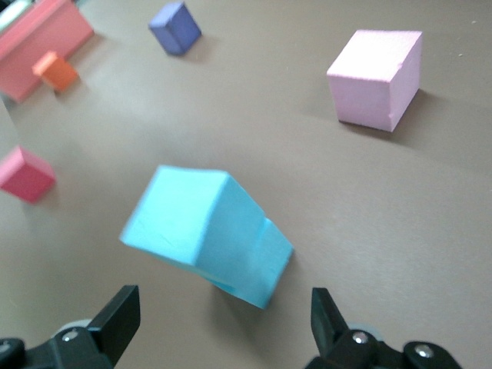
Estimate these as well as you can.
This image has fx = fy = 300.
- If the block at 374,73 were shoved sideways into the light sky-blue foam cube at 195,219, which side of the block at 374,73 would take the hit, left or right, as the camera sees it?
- Left
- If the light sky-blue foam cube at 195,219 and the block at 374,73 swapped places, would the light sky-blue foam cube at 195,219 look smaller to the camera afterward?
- Yes
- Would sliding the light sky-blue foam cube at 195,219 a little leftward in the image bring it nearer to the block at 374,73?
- No
